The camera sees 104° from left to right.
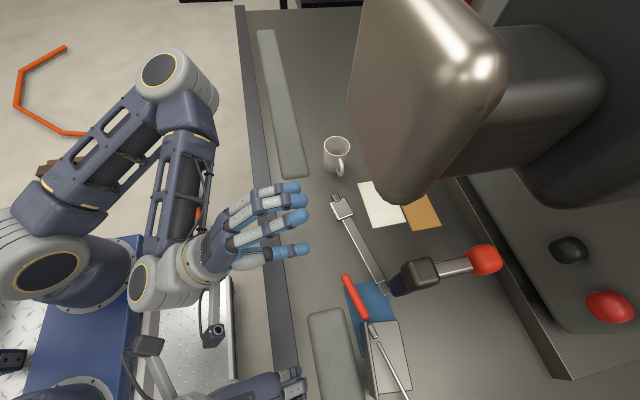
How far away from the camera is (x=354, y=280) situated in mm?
613

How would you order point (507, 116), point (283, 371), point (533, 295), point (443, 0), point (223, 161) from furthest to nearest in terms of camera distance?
1. point (223, 161)
2. point (533, 295)
3. point (283, 371)
4. point (507, 116)
5. point (443, 0)

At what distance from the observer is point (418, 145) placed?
19.7 centimetres

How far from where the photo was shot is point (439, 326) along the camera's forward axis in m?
0.572

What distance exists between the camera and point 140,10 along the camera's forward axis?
2.785 metres

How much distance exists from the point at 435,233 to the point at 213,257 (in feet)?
1.999

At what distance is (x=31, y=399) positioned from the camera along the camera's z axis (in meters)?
0.338

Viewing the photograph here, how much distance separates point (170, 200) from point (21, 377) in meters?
0.519

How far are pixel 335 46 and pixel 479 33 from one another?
1.137 meters

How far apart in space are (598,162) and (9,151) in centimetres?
289.1

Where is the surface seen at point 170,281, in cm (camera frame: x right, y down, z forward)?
(-17.1, 9.3, 28.6)

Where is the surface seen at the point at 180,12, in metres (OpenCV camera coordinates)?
(-1.567, -2.106, 2.813)

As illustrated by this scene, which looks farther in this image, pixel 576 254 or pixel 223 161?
pixel 223 161

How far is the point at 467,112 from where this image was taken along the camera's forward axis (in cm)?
16.2

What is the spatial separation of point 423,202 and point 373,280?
0.284 m

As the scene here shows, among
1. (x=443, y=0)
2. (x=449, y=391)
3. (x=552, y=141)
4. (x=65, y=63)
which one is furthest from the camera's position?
(x=65, y=63)

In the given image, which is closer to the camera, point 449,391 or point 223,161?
point 449,391

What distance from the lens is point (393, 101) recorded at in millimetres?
208

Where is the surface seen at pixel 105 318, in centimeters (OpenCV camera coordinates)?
(-42.9, 23.7, 50.1)

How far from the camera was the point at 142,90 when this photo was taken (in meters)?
0.392

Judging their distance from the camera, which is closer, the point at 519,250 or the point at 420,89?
the point at 420,89

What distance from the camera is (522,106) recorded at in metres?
0.216

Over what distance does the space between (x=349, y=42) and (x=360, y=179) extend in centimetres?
75.9
